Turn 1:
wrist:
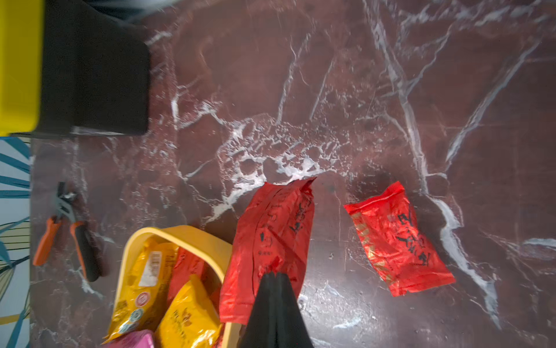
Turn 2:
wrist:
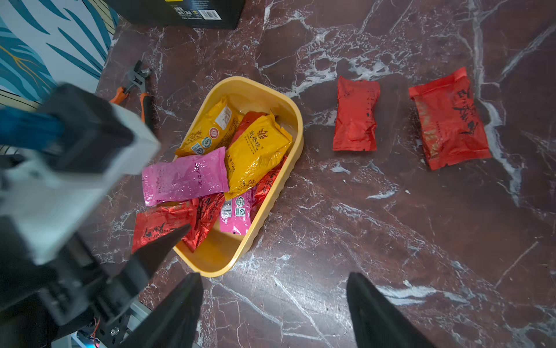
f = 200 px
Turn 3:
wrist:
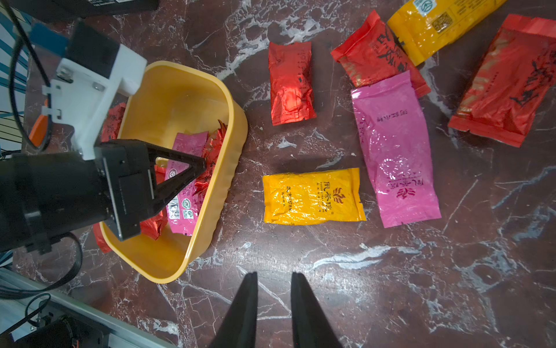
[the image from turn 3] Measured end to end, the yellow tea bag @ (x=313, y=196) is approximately 10.6 centimetres.
